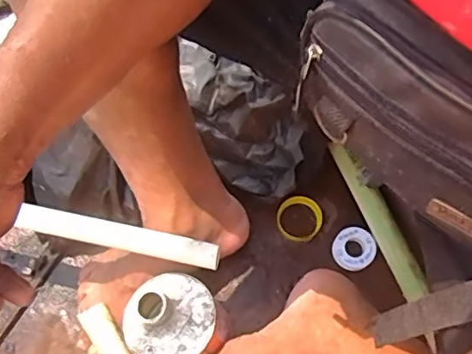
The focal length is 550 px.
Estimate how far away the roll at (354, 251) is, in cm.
68.7
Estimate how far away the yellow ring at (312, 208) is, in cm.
70.2
